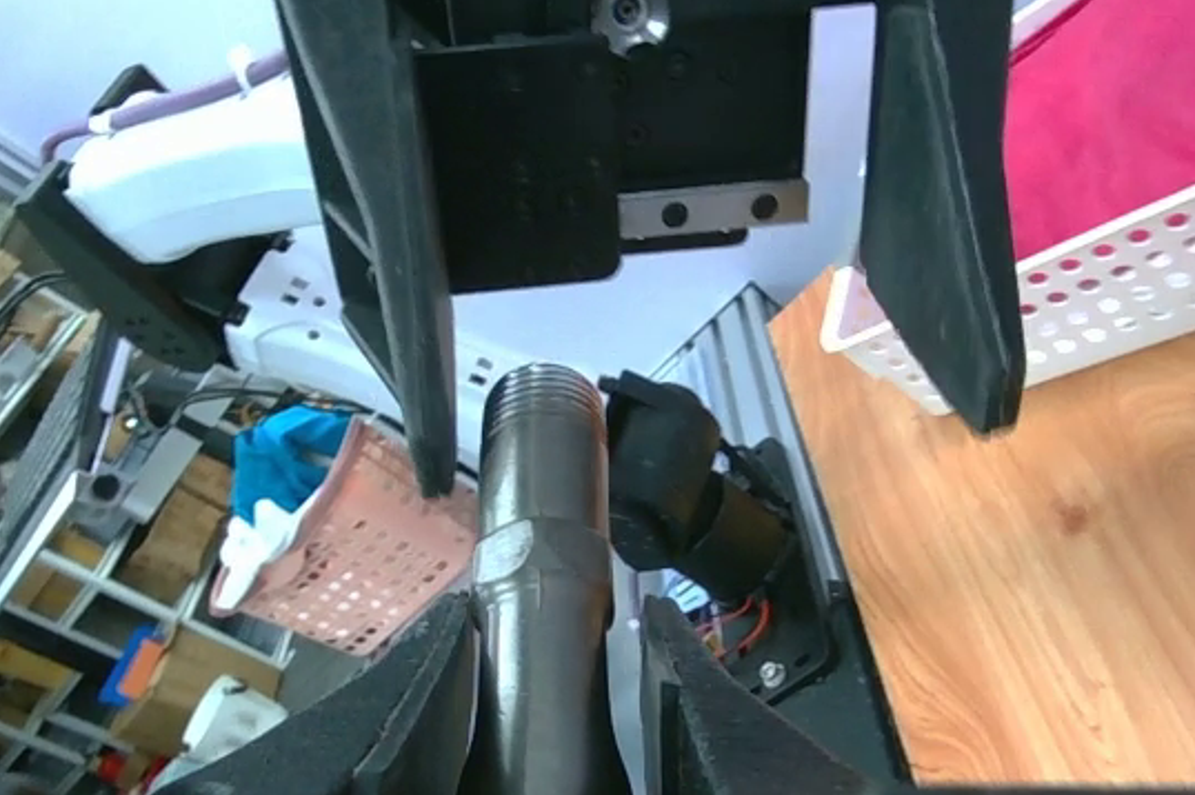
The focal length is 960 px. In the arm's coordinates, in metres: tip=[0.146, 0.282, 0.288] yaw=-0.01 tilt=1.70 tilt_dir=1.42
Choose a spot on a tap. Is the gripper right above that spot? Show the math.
Tap: at (551, 567)
Going straight down, the gripper lands: below the image
Error right in the image: about 0.016 m
Error up in the image: about -0.014 m, ignoring height (the point only appears above the landing spot because of the viewpoint)
Image right, in the arm's axes = (cos(yaw), sin(yaw)) = (cos(-0.01), sin(-0.01)) = (1.000, -0.010)
Image up, in the arm's axes = (-sin(yaw), cos(yaw)) = (0.010, 1.000)
Move = error right * image right + error up * image up = 0.016 * (1.000, -0.010) + (-0.014) * (0.010, 1.000) = (0.016, -0.014) m
Goal = tip + move = (0.146, 0.282) + (0.016, -0.014) = (0.162, 0.268) m
Distance to move = sqrt(0.016^2 + (-0.014)^2) = 0.021 m
Lined up (within 0.02 m)? 0.021 >= 0.02, so no
